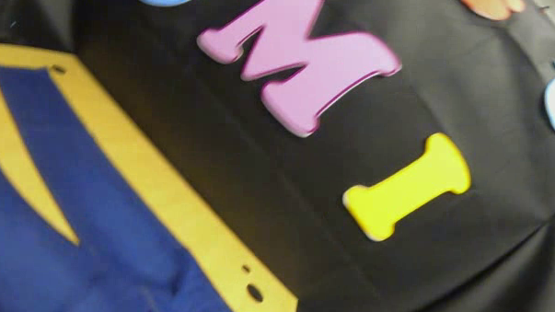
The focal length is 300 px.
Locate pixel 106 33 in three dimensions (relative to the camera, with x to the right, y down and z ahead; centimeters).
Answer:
(-43.5, -41.1, 64.0)

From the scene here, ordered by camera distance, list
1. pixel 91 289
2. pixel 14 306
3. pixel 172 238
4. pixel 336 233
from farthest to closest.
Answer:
pixel 336 233, pixel 172 238, pixel 91 289, pixel 14 306

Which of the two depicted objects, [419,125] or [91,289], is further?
[419,125]

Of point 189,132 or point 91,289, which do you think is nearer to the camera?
point 91,289

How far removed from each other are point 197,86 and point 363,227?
1.707ft

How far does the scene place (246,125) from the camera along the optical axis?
64.4cm

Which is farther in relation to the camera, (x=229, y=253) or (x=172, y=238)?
(x=229, y=253)

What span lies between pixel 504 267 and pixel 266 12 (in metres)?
0.927

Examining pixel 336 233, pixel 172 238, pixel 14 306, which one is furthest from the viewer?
pixel 336 233

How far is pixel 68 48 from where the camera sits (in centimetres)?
68.1

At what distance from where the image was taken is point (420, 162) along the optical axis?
0.579m

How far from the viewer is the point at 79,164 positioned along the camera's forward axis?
484 mm

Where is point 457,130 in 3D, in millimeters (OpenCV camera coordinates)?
(387, -88, 558)

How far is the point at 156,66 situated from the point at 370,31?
0.483 meters

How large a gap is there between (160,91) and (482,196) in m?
0.803

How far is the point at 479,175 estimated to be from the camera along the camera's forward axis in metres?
0.561

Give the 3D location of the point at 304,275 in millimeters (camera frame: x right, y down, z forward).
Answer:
(74, 347, 701)

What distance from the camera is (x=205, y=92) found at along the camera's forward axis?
0.645 m

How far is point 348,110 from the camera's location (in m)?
0.591

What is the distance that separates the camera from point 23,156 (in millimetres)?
369

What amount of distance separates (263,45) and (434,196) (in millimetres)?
516

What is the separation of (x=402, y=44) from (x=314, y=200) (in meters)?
0.443

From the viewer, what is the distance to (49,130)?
48.0 centimetres
